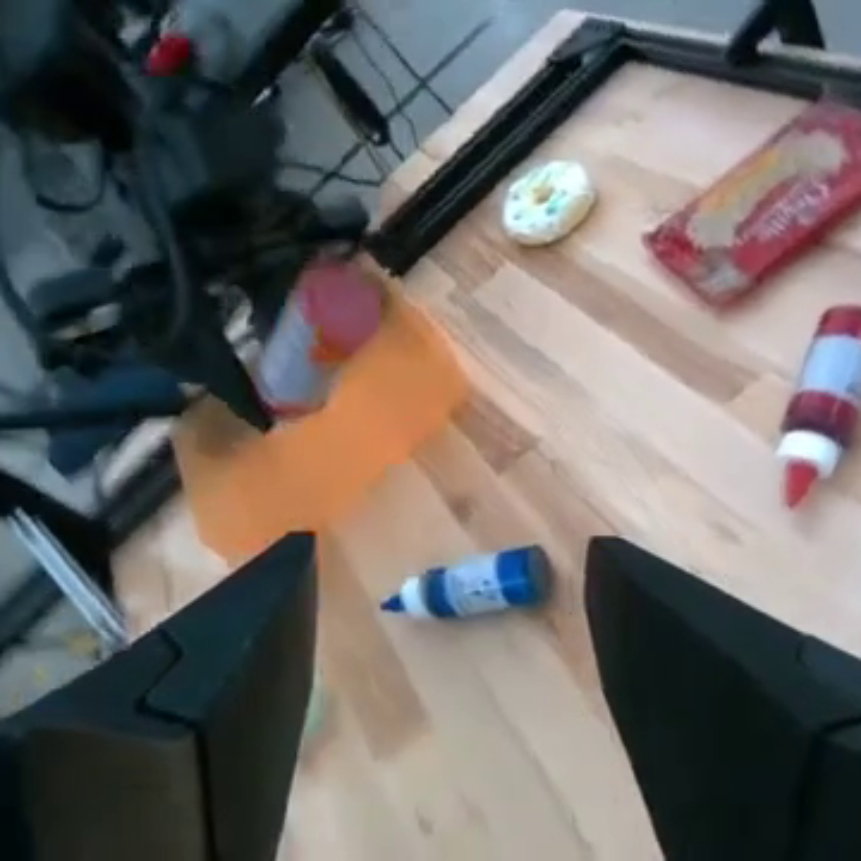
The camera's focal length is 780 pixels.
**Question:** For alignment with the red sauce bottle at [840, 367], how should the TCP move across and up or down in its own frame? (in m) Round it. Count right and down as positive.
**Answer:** +0.24, +0.06

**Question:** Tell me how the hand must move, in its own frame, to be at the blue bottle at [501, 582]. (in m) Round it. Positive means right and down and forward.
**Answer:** +0.06, +0.19, +0.32

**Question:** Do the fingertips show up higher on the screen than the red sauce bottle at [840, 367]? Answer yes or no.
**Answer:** no

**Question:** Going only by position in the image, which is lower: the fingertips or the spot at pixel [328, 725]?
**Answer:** the spot at pixel [328, 725]

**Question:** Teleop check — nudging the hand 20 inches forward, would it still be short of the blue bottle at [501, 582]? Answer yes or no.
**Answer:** no

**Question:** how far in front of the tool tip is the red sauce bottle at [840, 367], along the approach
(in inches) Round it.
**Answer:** 12

